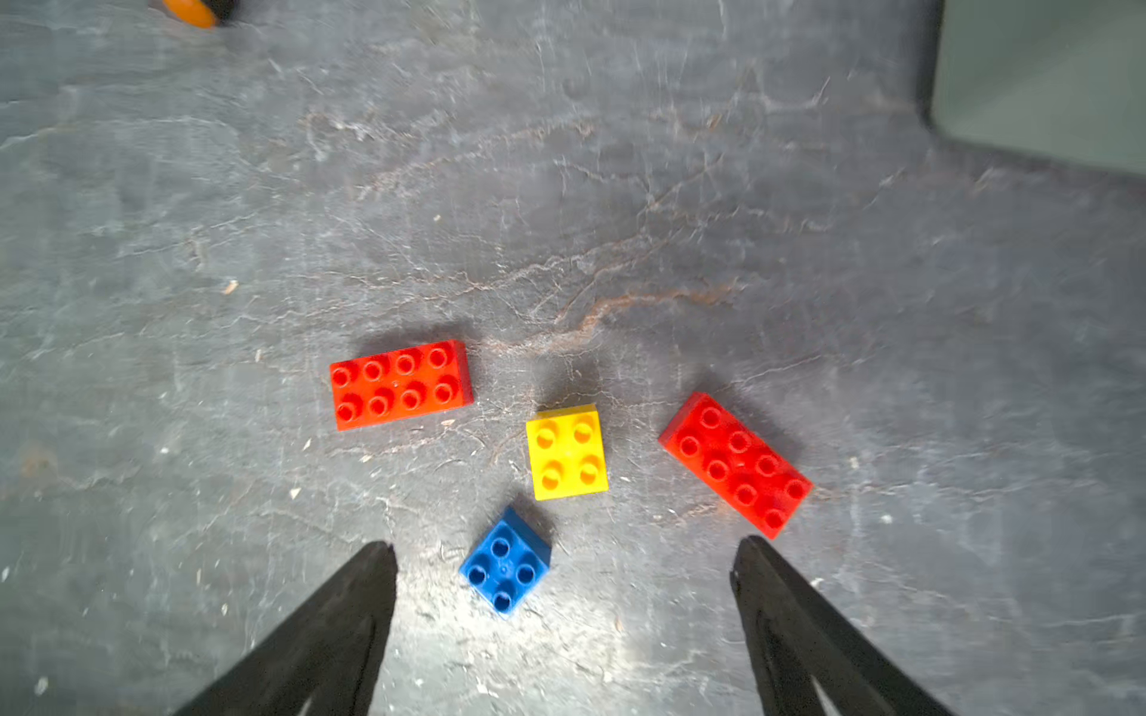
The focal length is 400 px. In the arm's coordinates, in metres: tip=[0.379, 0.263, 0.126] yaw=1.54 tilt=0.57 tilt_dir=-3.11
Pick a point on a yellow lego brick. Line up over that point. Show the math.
Yellow lego brick: at (567, 448)
Spot straight below the gripper: (574, 494)
Error right in the picture ≈ -0.003 m
Error up in the picture ≈ 0.018 m
Picture right, in the arm's axes = (cos(yaw), sin(yaw)) = (cos(1.54), sin(1.54)) = (0.031, 1.000)
Picture up, in the arm's axes = (-sin(yaw), cos(yaw)) = (-1.000, 0.031)
Move = error right × picture right + error up × picture up = -0.003 × (0.031, 1.000) + 0.018 × (-1.000, 0.031) = (-0.018, -0.002) m
Target = tip + move = (0.379, 0.263) + (-0.018, -0.002) = (0.361, 0.261) m
Distance to move = √((-0.018)² + (-0.002)²) = 0.018 m
Lined up before moving (within 0.02 m)? 0.018 < 0.02, so yes
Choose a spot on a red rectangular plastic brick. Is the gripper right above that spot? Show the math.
Red rectangular plastic brick: at (718, 448)
Spot straight below the gripper: (574, 494)
Error right in the picture ≈ 0.069 m
Error up in the picture ≈ 0.016 m
Picture right, in the arm's axes = (cos(yaw), sin(yaw)) = (cos(1.54), sin(1.54)) = (0.031, 1.000)
Picture up, in the arm's axes = (-sin(yaw), cos(yaw)) = (-1.000, 0.031)
Move = error right × picture right + error up × picture up = 0.069 × (0.031, 1.000) + 0.016 × (-1.000, 0.031) = (-0.014, 0.069) m
Target = tip + move = (0.379, 0.263) + (-0.014, 0.069) = (0.365, 0.332) m
Distance to move = √((-0.014)² + 0.069²) = 0.070 m
Lined up (within 0.02 m)? 0.070 ≥ 0.02, so no
